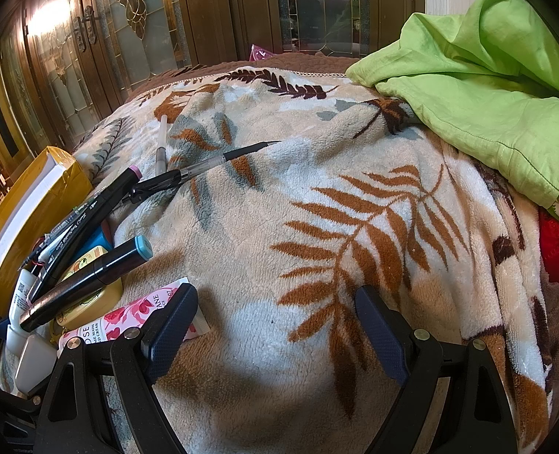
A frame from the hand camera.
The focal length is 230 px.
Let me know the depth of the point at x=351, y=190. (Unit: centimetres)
The point at x=351, y=190 is at a depth of 15 centimetres.

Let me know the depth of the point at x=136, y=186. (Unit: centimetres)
The point at x=136, y=186 is at a depth of 15 centimetres.

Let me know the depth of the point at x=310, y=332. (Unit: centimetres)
The point at x=310, y=332 is at a depth of 10 centimetres.

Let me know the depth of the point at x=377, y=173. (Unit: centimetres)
The point at x=377, y=173 is at a depth of 16 centimetres.

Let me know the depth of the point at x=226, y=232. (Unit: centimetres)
The point at x=226, y=232 is at a depth of 14 centimetres.

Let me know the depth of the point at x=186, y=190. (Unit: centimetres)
The point at x=186, y=190 is at a depth of 16 centimetres.

